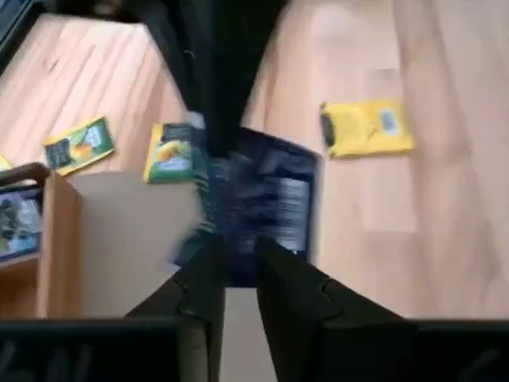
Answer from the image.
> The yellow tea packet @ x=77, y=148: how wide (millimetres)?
76 millimetres
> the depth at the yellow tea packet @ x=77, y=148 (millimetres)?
384 millimetres
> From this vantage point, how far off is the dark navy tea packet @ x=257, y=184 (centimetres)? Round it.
13 centimetres
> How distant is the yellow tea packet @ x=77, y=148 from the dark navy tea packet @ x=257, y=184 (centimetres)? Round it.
31 centimetres
